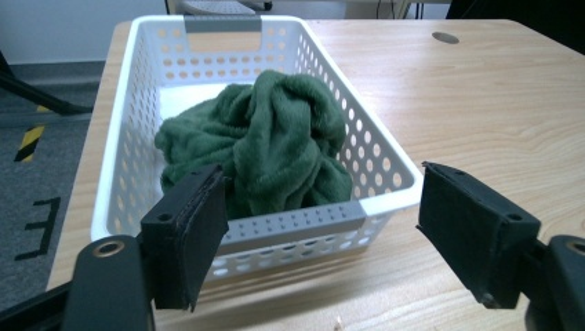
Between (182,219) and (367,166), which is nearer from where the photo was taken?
(182,219)

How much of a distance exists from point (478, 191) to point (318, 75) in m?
0.230

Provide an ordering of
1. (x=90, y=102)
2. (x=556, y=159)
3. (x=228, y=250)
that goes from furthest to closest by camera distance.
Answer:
(x=90, y=102) > (x=556, y=159) > (x=228, y=250)

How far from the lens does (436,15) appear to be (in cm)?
168.1

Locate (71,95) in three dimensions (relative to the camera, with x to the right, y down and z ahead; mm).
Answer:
(-927, -293, 1241)

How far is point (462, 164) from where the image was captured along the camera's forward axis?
30.1cm

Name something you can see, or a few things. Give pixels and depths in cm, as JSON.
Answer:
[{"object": "white perforated basket", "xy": [124, 148], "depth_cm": 18.0}, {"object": "green cloth", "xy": [266, 141], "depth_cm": 17.8}]

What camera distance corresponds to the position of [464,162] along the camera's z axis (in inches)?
11.99

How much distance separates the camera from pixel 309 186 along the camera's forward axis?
7.44 inches

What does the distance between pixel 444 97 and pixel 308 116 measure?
0.947 ft

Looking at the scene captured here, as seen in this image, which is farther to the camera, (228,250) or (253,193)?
(253,193)

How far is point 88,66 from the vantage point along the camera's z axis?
132.9cm

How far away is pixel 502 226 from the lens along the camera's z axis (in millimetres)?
67

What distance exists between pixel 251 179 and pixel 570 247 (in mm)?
136

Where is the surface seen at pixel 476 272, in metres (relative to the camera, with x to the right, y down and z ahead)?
(0.047, 0.027, 0.075)

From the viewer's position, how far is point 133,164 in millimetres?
191

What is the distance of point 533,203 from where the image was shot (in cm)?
27.4

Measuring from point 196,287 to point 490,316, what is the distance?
21.0 centimetres
